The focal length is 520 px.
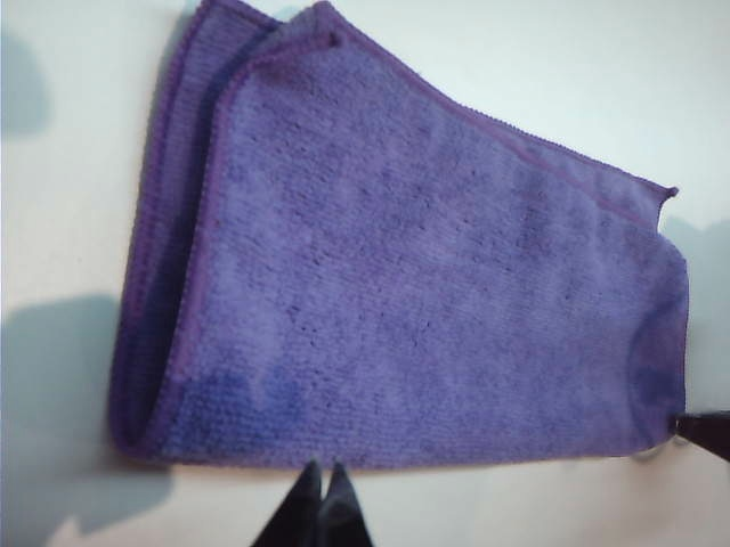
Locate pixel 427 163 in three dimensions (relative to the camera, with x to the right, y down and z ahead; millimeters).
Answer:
(20, -42, 193)

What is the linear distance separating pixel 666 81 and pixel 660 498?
0.274 meters

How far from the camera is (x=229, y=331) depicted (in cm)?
14.5

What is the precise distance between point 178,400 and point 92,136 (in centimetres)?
7.5

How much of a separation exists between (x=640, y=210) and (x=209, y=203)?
0.259 metres

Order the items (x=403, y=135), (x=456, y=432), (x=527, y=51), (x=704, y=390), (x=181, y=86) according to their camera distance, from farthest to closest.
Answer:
(x=704, y=390) > (x=527, y=51) > (x=456, y=432) > (x=403, y=135) > (x=181, y=86)

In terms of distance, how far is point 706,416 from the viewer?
28.8 centimetres

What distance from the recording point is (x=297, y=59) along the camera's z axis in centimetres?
15.5

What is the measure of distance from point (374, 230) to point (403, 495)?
4.39 inches

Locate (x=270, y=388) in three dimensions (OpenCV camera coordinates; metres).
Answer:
(-0.031, 0.034, 0.154)

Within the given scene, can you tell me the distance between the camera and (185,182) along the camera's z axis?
0.466ft

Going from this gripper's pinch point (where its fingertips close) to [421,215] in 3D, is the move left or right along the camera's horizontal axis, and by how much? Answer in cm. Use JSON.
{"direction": "right", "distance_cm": 2.7}

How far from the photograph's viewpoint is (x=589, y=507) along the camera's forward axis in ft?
0.977

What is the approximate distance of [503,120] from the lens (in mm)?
237

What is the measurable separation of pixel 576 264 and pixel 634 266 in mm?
63

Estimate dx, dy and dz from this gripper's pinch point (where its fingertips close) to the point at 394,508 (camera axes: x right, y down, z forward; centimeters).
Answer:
(1.7, 5.7, 11.6)

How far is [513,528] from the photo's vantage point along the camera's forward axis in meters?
0.258

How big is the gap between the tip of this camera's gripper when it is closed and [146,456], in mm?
68

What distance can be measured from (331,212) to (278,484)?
9.6 centimetres

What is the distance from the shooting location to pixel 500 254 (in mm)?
228

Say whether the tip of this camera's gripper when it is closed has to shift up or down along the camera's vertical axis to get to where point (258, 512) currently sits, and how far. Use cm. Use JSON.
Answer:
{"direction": "down", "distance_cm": 4.2}

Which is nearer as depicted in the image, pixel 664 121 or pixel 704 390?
pixel 664 121

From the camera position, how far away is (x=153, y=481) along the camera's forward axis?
154mm

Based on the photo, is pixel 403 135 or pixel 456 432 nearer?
pixel 403 135

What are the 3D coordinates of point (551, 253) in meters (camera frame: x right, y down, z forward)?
(0.085, -0.010, 0.248)

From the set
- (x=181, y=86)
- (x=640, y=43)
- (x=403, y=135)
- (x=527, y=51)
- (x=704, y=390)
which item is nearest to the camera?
(x=181, y=86)

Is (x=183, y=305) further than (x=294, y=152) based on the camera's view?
No
